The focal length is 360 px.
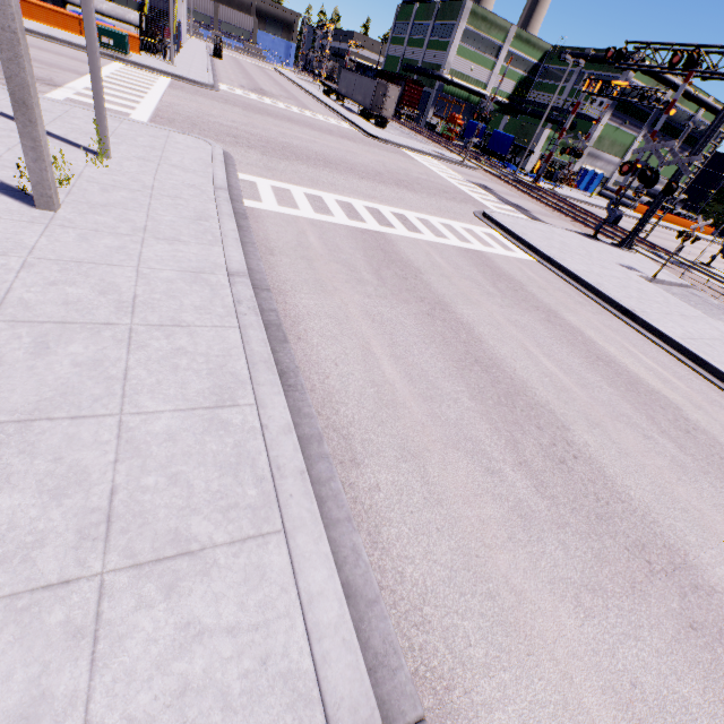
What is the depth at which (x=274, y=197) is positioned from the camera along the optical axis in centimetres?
1049

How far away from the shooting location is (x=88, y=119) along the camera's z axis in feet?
33.4

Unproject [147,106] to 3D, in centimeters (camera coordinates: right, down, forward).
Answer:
(-866, -1030, 1462)

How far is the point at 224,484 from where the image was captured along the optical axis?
10.5 feet

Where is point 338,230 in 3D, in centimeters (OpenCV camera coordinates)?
(-63, -360, 990)

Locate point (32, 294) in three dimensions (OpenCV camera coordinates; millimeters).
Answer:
(-3904, -797, 4285)

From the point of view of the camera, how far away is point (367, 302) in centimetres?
714

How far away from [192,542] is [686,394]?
33.6 ft

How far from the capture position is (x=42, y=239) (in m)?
5.19

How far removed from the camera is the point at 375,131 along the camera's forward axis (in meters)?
30.5

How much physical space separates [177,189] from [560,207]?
2863 cm

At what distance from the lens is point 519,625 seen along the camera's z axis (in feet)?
10.7

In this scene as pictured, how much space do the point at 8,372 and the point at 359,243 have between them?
25.1 ft

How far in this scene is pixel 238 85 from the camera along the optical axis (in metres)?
29.9

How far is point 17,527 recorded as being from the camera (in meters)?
2.52

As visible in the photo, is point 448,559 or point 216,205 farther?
point 216,205

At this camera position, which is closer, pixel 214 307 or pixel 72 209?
pixel 214 307

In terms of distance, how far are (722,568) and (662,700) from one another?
2.34 metres

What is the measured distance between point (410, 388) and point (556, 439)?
93.1 inches

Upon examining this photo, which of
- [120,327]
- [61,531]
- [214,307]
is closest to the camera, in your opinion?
[61,531]

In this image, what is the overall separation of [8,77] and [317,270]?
5.01 metres

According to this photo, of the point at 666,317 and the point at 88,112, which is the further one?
the point at 666,317

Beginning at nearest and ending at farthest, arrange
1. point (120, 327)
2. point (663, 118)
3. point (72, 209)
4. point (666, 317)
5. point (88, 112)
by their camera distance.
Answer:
1. point (120, 327)
2. point (72, 209)
3. point (88, 112)
4. point (666, 317)
5. point (663, 118)
